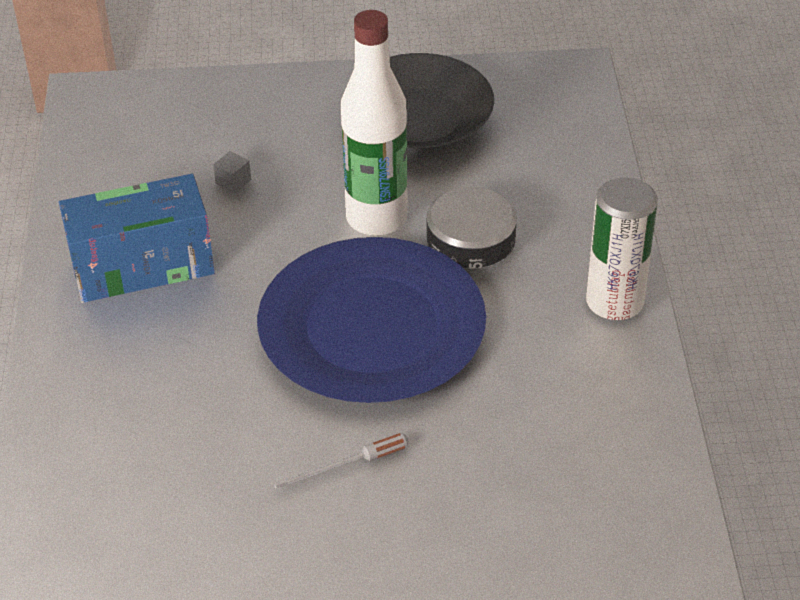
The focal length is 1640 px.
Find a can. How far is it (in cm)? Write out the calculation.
Position in the image: (472, 226)
Opposite edges: (427, 228), (515, 228)
Size in pixels = 515 - 427 = 88 px
Real size ≈ 8.2 cm
Distance from the camera = focal length * real size / size in pixels = 1640 * 8.2 / 88 = 152.8 cm
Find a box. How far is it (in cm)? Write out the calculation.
Position in the image: (137, 237)
Opposite edges: (70, 251), (207, 222)
Size in pixels = sqrt((207 - 70)^2 + (251 - 222)^2) = 140 px
Real size ≈ 12.5 cm
Distance from the camera = focal length * real size / size in pixels = 1640 * 12.5 / 140 = 146.4 cm
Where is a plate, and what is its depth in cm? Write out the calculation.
Position in the image: (371, 319)
Opposite edges: (257, 320), (485, 320)
Size in pixels = 485 - 257 = 228 px
Real size ≈ 20.6 cm
Distance from the camera = focal length * real size / size in pixels = 1640 * 20.6 / 228 = 148.2 cm
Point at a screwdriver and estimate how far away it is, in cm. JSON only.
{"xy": [367, 453], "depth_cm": 137.9}
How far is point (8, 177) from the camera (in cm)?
282.4
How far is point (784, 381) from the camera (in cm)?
247.7
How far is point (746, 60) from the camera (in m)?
3.026
